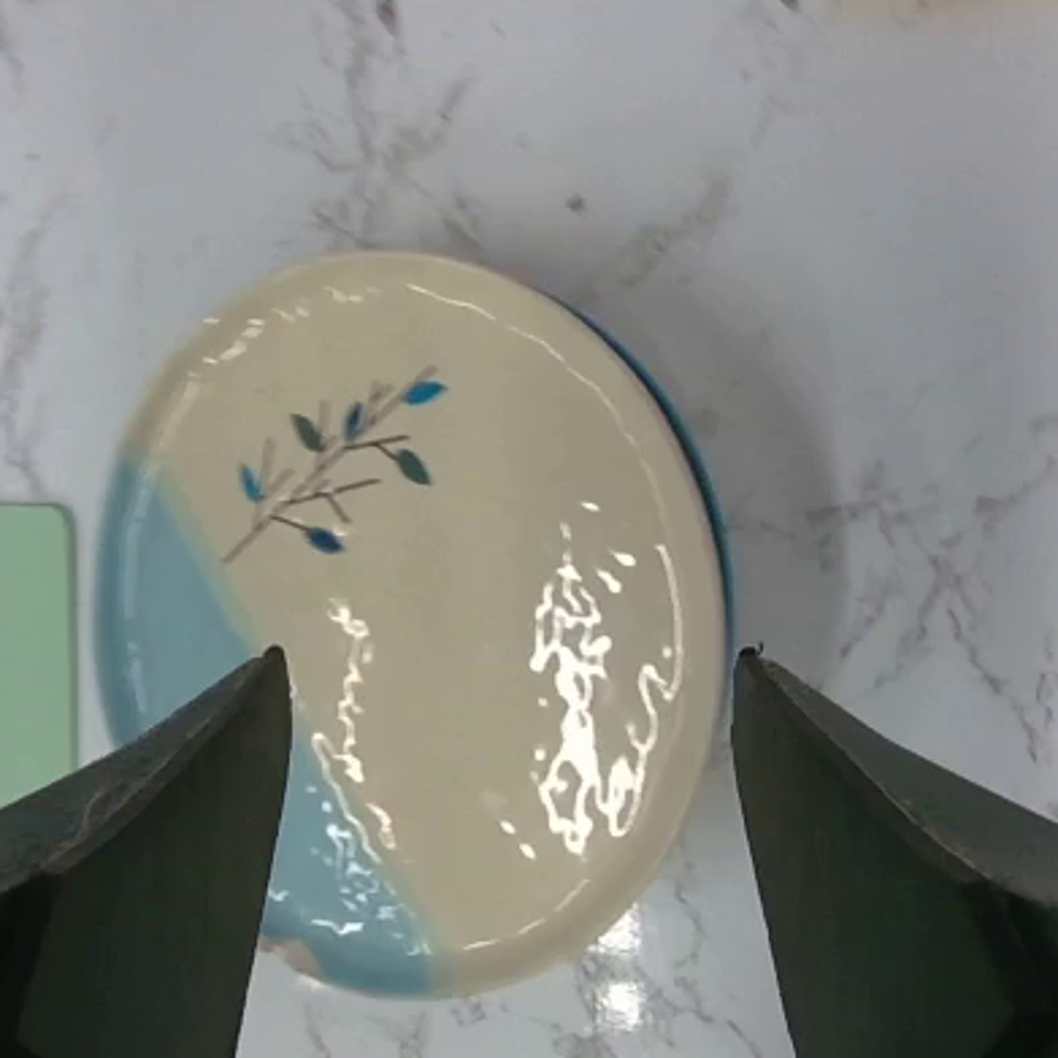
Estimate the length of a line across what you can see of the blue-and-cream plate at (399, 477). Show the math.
Real size ~ 20.2 cm
Edge pixels: (207, 322), (628, 899)
Size in pixels = sqrt((628 - 207)**2 + (899 - 322)**2) = 714 px
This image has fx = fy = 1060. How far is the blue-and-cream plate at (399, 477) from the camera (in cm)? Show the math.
Depth = focal length * real size / size in pixels = 1060 * 20.2 / 714 = 30.0 cm
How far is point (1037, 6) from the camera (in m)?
0.261
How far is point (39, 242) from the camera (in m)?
0.408
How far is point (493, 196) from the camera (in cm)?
32.5
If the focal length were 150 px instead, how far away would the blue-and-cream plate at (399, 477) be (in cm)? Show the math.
Depth = focal length * real size / size in pixels = 150 * 20.2 / 714 = 4.2 cm
